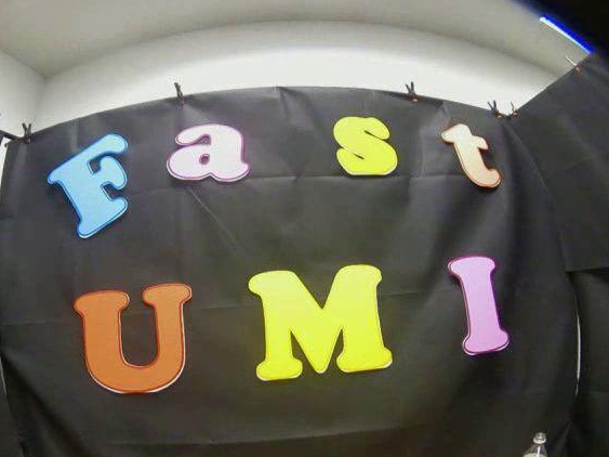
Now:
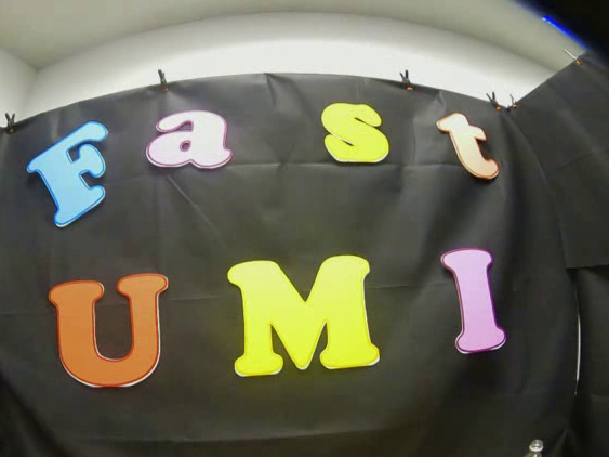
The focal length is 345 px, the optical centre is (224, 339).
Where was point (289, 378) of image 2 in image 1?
[308, 381]
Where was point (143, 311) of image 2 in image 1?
[168, 320]
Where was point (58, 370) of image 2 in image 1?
[85, 378]
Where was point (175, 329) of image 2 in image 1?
[199, 337]
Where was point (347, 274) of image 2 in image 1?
[361, 282]
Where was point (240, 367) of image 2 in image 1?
[262, 372]
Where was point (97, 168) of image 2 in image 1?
[119, 180]
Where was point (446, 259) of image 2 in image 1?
[452, 266]
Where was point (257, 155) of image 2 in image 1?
[274, 168]
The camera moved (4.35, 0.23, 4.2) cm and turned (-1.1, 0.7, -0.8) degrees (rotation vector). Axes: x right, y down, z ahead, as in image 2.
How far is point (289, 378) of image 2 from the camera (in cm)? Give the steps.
In image 1: (308, 381)
Lens distortion: too large to triangulate
Depth by eye ~ 75.8 cm
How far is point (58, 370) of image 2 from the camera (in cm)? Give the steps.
In image 1: (85, 378)
Lens distortion: too large to triangulate
Depth by eye ~ 77.7 cm
